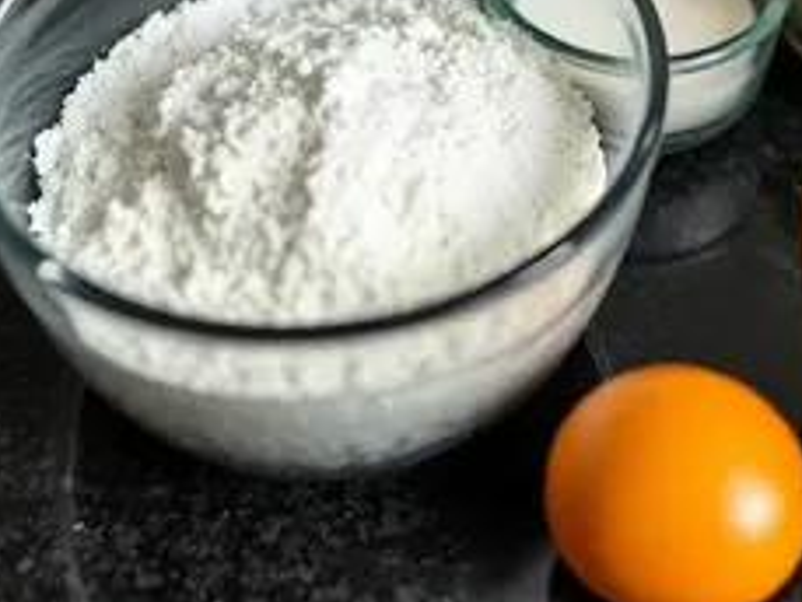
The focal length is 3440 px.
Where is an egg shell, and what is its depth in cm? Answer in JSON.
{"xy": [681, 495], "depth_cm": 61.9}
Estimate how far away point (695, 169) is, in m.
0.722
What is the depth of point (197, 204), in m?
0.643
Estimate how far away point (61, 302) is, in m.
0.623
